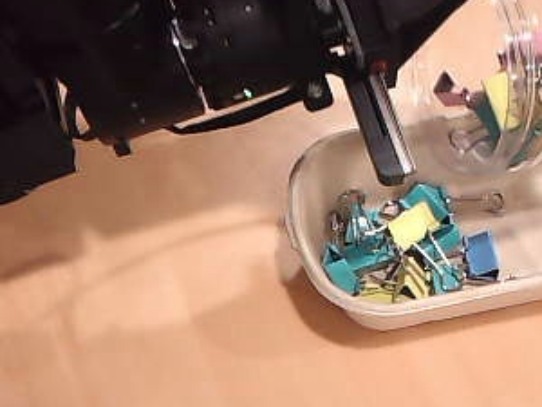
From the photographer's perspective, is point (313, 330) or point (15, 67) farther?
point (313, 330)

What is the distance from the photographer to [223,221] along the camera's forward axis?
46.7 cm

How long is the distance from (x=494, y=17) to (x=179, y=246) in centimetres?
21.5

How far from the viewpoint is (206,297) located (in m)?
0.438

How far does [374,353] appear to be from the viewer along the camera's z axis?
40.9 centimetres

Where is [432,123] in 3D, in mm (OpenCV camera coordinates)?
(70, -35, 355)

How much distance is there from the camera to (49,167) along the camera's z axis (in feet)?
1.208

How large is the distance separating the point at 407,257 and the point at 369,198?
52 mm

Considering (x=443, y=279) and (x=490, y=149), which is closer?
(x=490, y=149)

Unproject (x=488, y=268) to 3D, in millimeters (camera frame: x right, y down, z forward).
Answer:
(113, 34, 418)

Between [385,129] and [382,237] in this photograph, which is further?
[382,237]

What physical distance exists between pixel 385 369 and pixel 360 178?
0.106m

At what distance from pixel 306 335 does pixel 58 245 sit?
149mm

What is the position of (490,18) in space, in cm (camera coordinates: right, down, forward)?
(8.9, -7.5, 33.0)

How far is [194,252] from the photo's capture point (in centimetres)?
45.7

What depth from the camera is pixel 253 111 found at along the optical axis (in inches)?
14.65

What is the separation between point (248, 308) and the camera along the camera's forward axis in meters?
0.432

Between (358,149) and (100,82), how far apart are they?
15.1 cm

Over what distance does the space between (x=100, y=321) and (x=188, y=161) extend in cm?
11.3

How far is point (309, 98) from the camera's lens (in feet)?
1.207

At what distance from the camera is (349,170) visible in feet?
1.447

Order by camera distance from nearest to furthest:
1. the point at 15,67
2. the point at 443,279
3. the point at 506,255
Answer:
the point at 15,67 → the point at 443,279 → the point at 506,255

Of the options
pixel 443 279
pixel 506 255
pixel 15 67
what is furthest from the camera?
pixel 506 255
